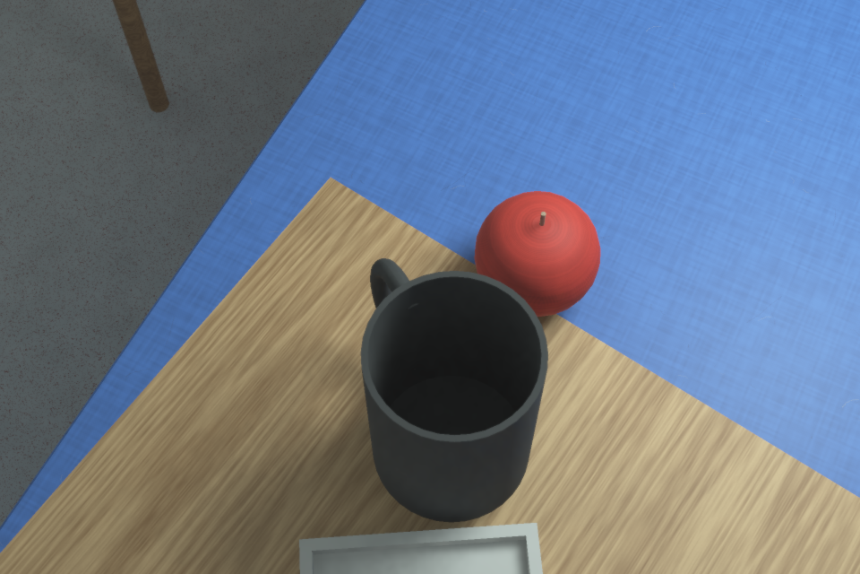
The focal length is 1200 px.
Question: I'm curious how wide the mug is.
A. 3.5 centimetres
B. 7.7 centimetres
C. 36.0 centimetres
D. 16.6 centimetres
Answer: B

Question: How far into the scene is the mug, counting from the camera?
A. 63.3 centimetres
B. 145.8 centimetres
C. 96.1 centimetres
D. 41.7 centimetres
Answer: A

